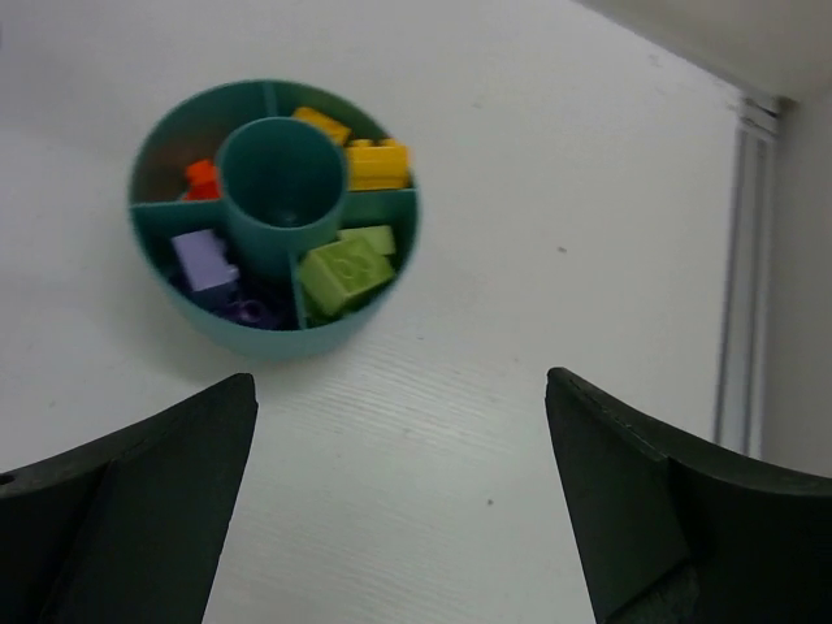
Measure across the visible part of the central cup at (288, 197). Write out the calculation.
True size ~ 6.7 cm
Opposite edges: (272, 117), (299, 252)
Size in the image = sqrt((299 - 272)**2 + (252 - 117)**2) = 138 px
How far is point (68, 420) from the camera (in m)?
0.293
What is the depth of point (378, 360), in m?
0.352
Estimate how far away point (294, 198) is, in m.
0.307
